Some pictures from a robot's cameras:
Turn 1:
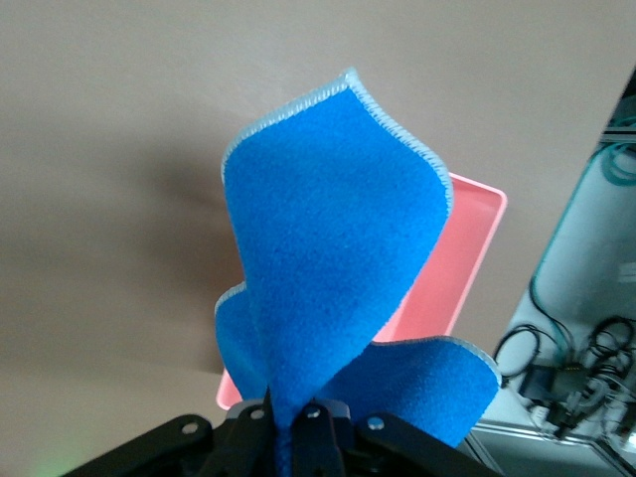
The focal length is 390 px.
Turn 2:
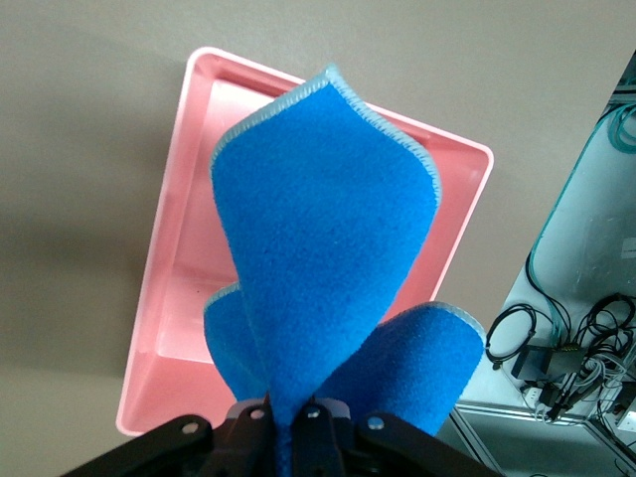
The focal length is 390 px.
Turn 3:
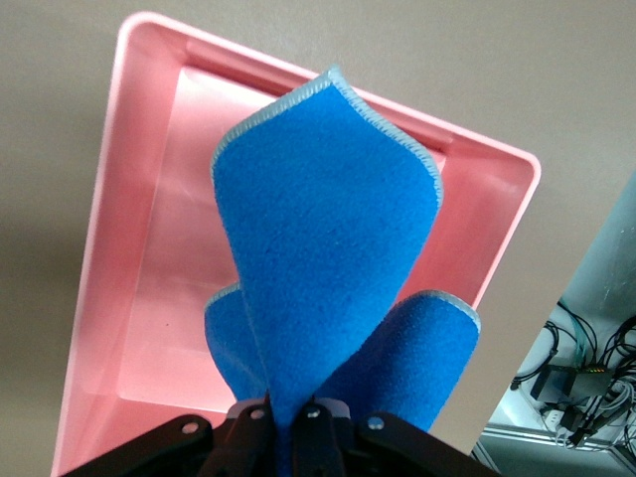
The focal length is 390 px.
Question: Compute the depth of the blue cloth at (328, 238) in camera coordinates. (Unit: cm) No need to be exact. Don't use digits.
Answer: Thirteen centimetres.

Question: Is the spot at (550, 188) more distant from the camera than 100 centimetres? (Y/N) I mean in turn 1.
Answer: N.

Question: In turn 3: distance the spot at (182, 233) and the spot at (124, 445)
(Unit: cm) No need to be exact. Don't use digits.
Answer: Twenty-two centimetres.

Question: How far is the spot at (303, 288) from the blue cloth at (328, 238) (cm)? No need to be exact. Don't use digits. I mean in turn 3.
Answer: Two centimetres.

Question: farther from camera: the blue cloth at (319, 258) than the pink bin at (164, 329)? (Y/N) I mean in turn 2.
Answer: N.

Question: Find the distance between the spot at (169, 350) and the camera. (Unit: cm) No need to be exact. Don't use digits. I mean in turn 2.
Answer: Forty-two centimetres.

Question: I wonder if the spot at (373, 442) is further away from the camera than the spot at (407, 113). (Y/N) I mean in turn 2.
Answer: N.

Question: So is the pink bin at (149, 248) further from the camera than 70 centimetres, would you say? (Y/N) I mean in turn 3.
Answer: N.

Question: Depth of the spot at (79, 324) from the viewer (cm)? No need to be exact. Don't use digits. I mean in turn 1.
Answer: Forty-seven centimetres.

